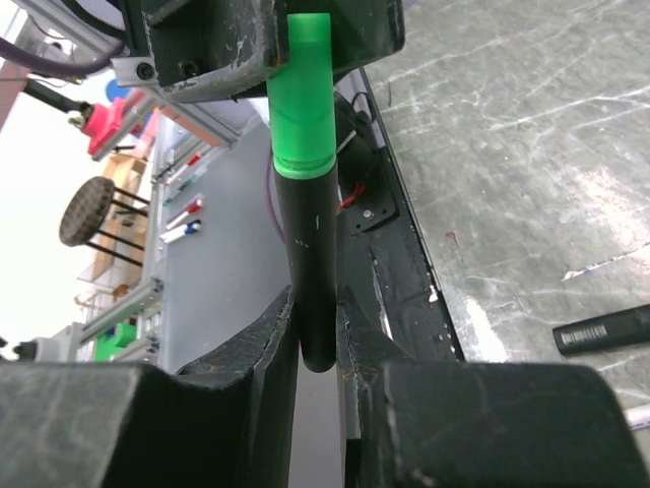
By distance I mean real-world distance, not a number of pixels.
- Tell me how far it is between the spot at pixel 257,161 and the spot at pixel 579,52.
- 509 mm
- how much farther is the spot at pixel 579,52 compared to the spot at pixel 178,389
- 390 mm
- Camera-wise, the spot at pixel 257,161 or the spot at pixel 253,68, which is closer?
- The spot at pixel 253,68
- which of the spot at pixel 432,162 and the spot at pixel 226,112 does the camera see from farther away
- The spot at pixel 226,112
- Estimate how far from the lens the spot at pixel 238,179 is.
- 747 mm
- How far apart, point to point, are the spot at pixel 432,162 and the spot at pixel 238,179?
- 392 mm
